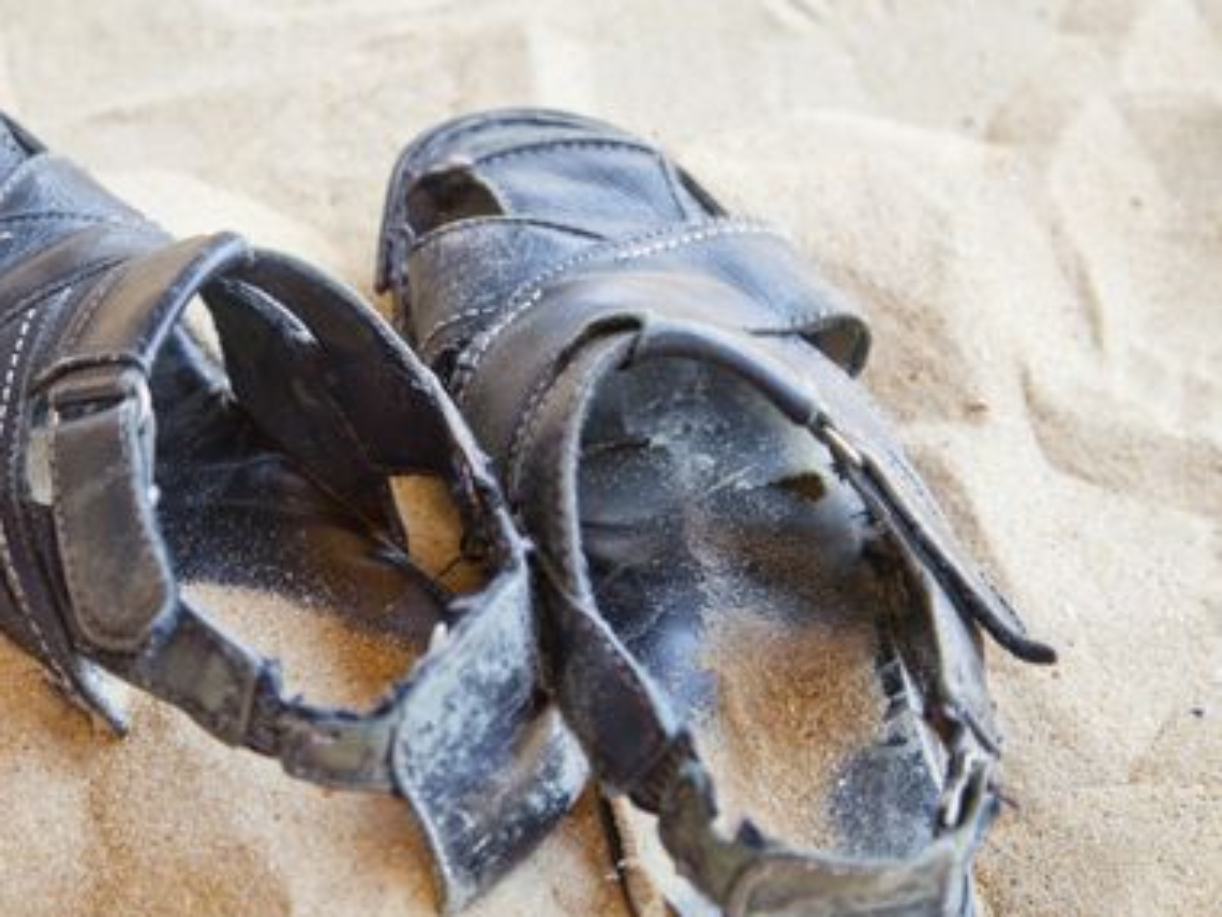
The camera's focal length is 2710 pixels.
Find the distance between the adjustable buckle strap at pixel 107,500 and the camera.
About 56.8 cm.

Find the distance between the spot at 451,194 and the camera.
About 73.4 cm.

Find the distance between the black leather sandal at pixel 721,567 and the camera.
About 65.1 cm.

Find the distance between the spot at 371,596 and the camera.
About 63.9 cm.

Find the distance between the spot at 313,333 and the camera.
About 63.6 cm.

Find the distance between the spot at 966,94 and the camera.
About 82.4 cm.

